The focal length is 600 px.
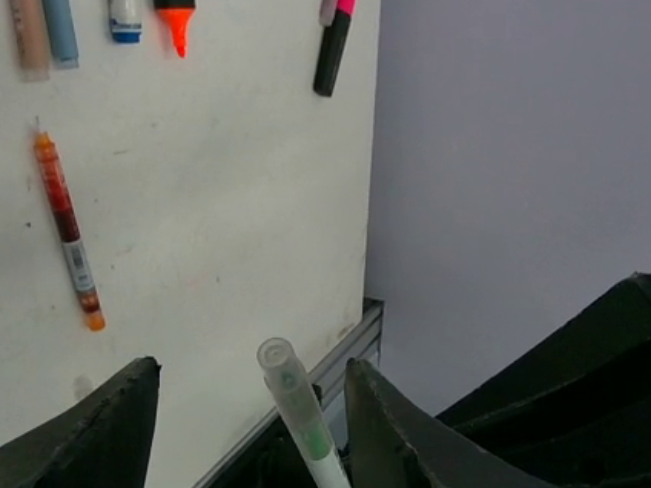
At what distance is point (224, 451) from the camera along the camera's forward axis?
50.3cm

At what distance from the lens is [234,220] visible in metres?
0.458

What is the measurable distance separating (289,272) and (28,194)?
0.299m

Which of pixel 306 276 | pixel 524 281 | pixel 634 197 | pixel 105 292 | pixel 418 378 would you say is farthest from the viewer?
pixel 418 378

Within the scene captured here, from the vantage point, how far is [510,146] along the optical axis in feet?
2.236

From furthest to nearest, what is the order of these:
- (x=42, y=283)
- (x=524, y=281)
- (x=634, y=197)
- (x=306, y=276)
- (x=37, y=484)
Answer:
1. (x=524, y=281)
2. (x=634, y=197)
3. (x=306, y=276)
4. (x=42, y=283)
5. (x=37, y=484)

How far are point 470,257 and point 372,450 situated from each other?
0.660 meters

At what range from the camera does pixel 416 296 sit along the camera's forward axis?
787mm

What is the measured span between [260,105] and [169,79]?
109 mm

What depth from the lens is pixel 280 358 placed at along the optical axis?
5.32 inches

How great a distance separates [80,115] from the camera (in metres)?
0.306

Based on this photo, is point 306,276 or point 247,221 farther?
point 306,276

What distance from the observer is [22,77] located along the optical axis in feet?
0.890

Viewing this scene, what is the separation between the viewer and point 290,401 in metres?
0.143

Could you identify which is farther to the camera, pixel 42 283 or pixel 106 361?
pixel 106 361

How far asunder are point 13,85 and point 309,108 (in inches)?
11.99

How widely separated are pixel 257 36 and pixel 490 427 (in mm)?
343

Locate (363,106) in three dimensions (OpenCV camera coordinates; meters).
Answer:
(0.040, -0.148, 0.654)

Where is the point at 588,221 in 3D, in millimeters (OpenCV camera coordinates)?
(288, -24, 672)

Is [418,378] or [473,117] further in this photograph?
[418,378]

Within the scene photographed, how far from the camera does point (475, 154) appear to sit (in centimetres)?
70.1

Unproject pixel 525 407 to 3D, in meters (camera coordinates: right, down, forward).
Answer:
(0.065, 0.053, 0.197)

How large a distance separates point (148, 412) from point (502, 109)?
62.0 centimetres
